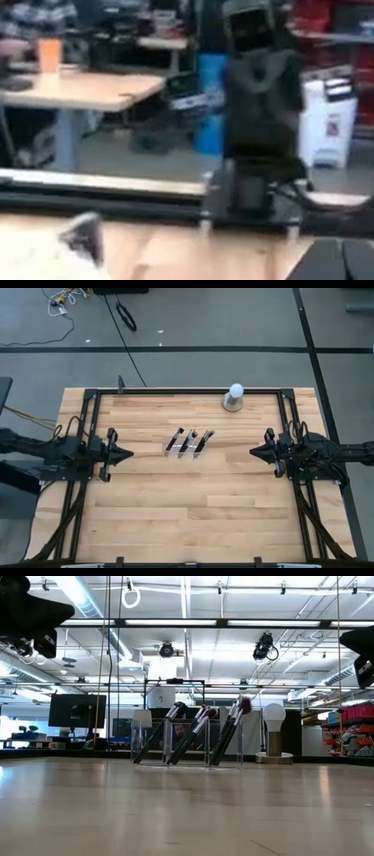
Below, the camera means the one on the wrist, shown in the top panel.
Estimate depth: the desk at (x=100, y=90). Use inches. 84.0 inches.
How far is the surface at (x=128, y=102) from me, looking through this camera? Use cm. 203.3 centimeters.
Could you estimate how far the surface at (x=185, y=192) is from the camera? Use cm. 83.6 centimeters.
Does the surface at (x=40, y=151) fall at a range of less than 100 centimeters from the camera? No.
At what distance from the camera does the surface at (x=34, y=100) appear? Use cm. 196.2 centimeters.
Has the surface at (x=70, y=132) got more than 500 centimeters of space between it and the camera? No.
